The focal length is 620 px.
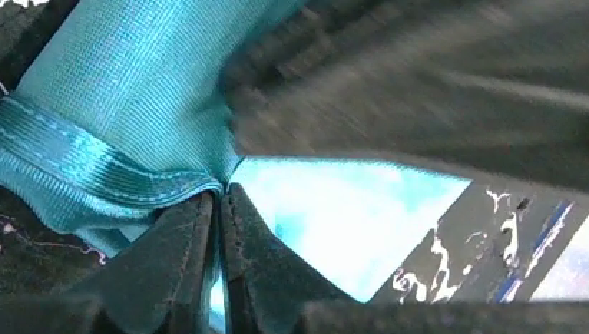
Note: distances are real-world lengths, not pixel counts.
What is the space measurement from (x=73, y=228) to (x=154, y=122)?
26 millimetres

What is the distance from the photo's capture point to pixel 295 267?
9.3 cm

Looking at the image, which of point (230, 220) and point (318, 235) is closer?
point (230, 220)

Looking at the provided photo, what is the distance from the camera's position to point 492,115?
11.0 centimetres

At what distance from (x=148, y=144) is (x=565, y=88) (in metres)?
0.076

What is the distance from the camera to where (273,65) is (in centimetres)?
10.6

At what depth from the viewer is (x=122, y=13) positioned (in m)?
0.112

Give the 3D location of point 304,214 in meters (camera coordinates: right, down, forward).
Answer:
(0.002, 0.014, 0.185)

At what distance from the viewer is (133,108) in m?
0.119

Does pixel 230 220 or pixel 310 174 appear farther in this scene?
pixel 310 174

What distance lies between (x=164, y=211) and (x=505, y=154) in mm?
63

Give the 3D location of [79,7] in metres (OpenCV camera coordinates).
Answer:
(-0.040, -0.030, 0.111)

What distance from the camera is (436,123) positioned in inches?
4.31

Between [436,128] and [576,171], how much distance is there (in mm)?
26

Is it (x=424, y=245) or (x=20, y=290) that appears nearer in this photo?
(x=20, y=290)

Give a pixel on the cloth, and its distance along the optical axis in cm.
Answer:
[159, 52], 11.9 cm

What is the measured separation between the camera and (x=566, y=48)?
95 millimetres

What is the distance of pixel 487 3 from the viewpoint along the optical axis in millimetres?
82
